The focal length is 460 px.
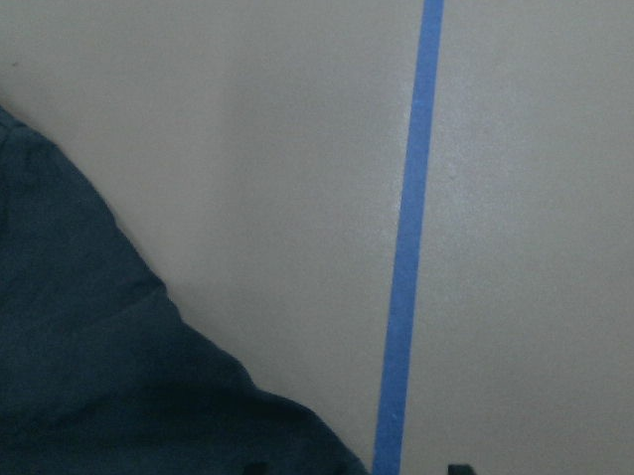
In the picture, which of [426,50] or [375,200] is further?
[426,50]

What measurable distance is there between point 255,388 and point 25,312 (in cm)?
10.4

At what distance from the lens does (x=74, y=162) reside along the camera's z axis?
0.223 m

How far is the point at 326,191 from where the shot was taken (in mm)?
209

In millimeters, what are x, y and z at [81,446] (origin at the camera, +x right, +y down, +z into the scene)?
(-91, 81, 179)

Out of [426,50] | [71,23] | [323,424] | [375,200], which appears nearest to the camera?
[323,424]

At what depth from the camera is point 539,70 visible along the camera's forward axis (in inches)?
8.79

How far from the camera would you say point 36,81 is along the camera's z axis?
24.1cm

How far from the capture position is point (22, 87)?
9.46 inches

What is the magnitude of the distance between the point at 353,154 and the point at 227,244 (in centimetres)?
7.2

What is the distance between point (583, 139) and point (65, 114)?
251mm

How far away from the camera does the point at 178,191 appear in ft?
0.701

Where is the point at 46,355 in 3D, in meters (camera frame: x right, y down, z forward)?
(-0.111, 0.048, 0.188)

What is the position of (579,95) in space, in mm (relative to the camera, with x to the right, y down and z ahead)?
(125, -67, 217)

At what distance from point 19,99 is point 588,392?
295mm

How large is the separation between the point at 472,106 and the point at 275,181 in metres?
0.100

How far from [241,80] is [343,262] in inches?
4.29

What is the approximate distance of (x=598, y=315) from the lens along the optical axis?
0.182 m

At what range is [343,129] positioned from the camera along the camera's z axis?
219mm

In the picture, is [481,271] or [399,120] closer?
[481,271]

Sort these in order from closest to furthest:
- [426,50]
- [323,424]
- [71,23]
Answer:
[323,424] → [426,50] → [71,23]

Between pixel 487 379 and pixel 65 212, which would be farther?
pixel 65 212

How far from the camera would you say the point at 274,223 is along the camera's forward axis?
8.08 inches
